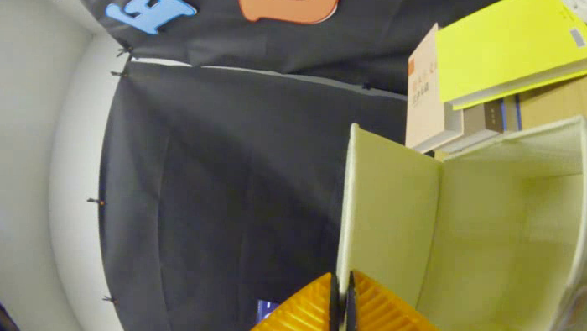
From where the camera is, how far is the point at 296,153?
3.014 feet

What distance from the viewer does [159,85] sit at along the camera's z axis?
38.09 inches

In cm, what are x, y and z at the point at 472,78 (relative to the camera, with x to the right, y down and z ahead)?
(26.5, -15.4, 32.3)

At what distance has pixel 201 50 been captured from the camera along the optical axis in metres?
0.896

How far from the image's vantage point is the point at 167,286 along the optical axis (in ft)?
2.963

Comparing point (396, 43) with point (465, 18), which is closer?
point (465, 18)

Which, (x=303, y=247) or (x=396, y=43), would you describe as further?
(x=303, y=247)

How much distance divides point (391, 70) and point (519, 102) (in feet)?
1.737

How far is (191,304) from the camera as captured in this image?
0.901m

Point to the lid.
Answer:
(384, 207)

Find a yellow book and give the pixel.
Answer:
(520,42)

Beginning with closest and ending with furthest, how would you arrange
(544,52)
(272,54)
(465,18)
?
(544,52)
(465,18)
(272,54)

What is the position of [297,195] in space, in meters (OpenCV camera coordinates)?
(0.011, 0.115, 0.915)

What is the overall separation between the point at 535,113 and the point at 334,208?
71.5cm

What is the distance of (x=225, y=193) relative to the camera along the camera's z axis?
929 millimetres

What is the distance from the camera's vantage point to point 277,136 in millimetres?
925

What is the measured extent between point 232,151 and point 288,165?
8.17 inches

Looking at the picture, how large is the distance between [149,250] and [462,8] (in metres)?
1.338

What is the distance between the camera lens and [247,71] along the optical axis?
0.941 metres
